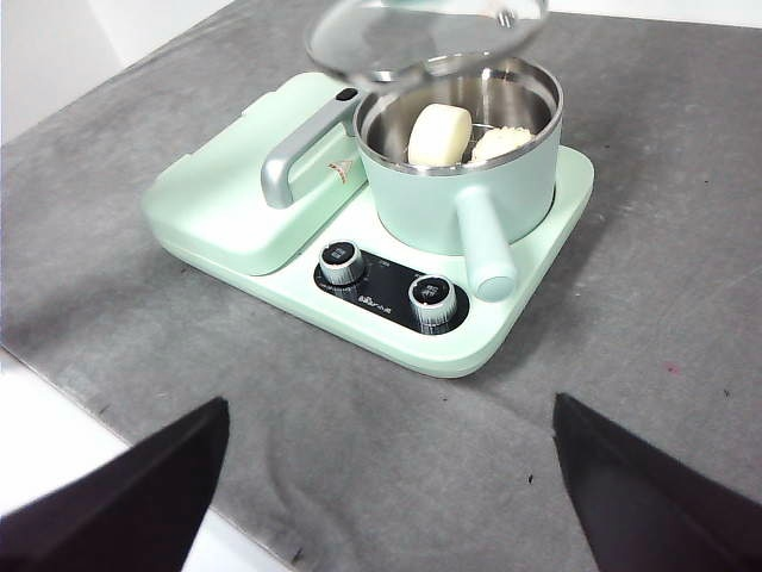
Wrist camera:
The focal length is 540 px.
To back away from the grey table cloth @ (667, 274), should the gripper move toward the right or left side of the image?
left
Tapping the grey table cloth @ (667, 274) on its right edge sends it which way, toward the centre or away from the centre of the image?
toward the centre
